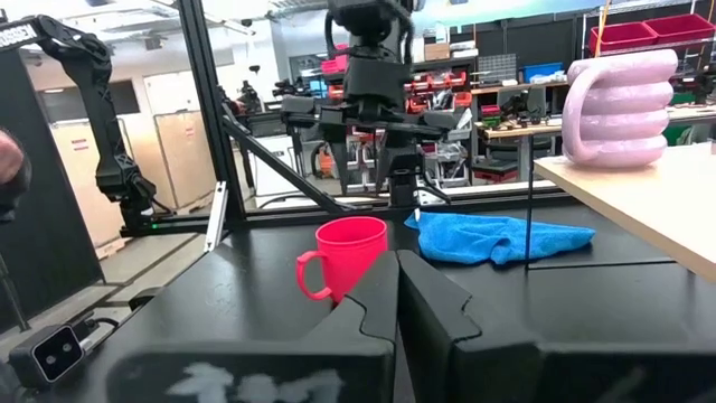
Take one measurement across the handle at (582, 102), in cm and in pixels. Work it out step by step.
Real size ≈ 8.5 cm
Edges: (577, 161), (585, 69)
Size in pixels = √((585 - 577)² + (161 - 69)²) = 92 px
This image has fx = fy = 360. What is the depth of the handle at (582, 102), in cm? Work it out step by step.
Depth = focal length · real size / size in pixels = 360 · 8.5 / 92 = 33.3 cm
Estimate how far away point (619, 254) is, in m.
0.496
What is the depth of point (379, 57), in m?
0.387
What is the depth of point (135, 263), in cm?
307.7
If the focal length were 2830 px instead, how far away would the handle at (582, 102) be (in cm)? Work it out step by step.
Depth = focal length · real size / size in pixels = 2830 · 8.5 / 92 = 261.5 cm
